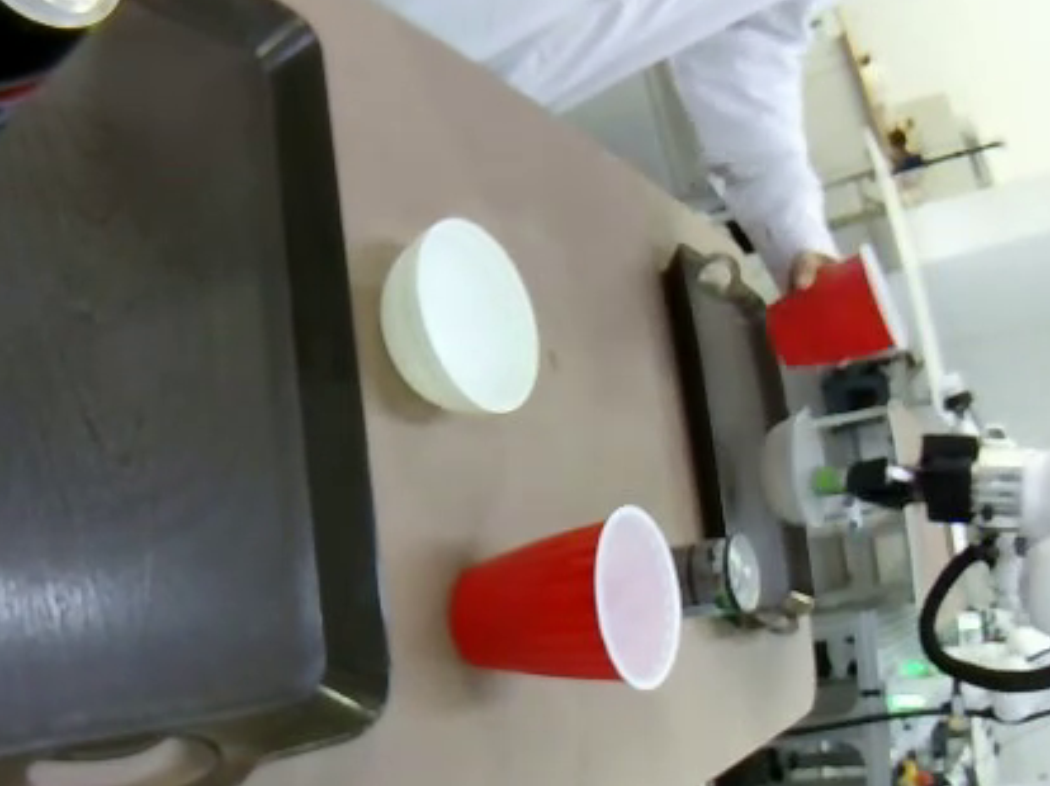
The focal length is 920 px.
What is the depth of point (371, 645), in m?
0.430
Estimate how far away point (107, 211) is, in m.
0.373
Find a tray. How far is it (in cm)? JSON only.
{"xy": [59, 493], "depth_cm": 33.8}
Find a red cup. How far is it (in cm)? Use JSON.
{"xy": [584, 602], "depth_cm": 45.1}
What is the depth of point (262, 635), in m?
0.408
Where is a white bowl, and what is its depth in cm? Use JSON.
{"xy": [460, 320], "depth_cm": 49.0}
